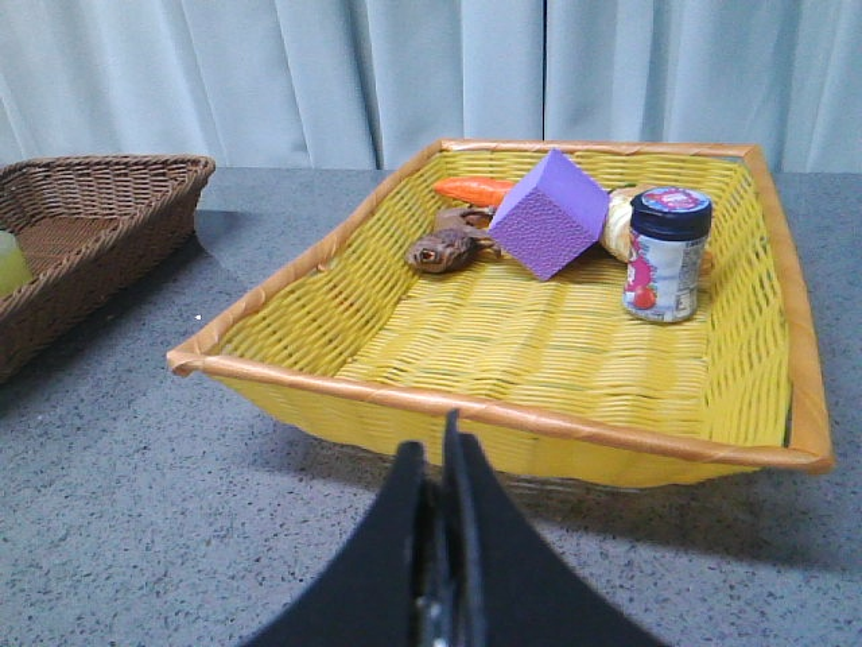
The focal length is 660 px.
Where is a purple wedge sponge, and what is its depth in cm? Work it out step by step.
Pixel: (550, 213)
Edges: (514, 258), (589, 175)
Size in the image = √((589 - 514)² + (258 - 175)²) = 112 px
Actual size ≈ 8.2 cm
Depth = focal length · actual size / size in the image = 660 · 8.2 / 112 = 48.3 cm
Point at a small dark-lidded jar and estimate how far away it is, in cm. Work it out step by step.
Pixel: (666, 255)
Edges: (661, 323), (673, 187)
Size in the image = √((673 - 661)² + (323 - 187)²) = 137 px
Actual size ≈ 8.8 cm
Depth = focal length · actual size / size in the image = 660 · 8.8 / 137 = 42.4 cm
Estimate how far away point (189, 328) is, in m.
0.504
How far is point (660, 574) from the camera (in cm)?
29.2
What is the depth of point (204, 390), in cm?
43.4
